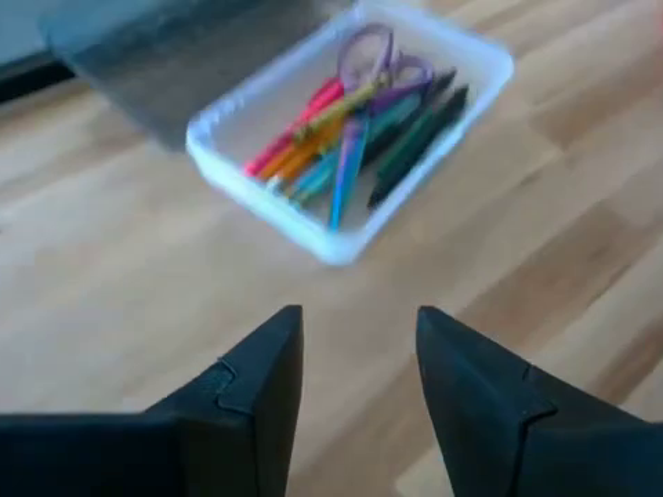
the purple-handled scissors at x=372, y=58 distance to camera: 15 in
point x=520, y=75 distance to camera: 15 in
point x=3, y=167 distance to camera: 12 in
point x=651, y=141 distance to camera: 13 in
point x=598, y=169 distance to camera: 13 in
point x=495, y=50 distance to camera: 13 in
